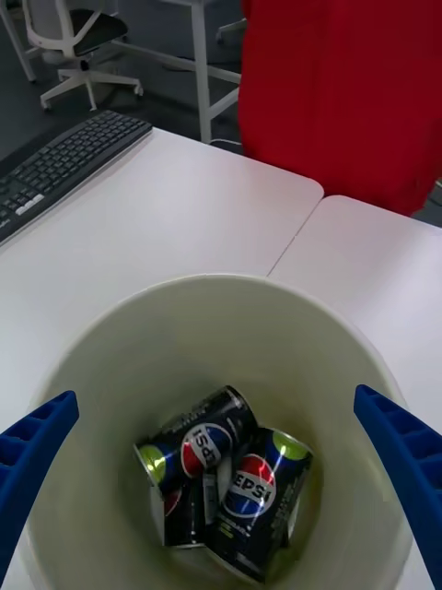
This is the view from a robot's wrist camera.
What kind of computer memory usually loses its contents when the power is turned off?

RAM

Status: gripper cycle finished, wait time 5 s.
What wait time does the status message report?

The reported wait time is 5 s.

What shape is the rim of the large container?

Round

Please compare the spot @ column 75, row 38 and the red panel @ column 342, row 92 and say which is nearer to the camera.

the red panel

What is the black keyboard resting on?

A white desk

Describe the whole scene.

A pale round bin holding several dark Pepsi cans stands in front of a white desk, with blue gripper fingers on either side. A black keyboard lies on the desk, and behind it are a bright red surface, a white-framed chair on wheels and white table legs on a dark floor.

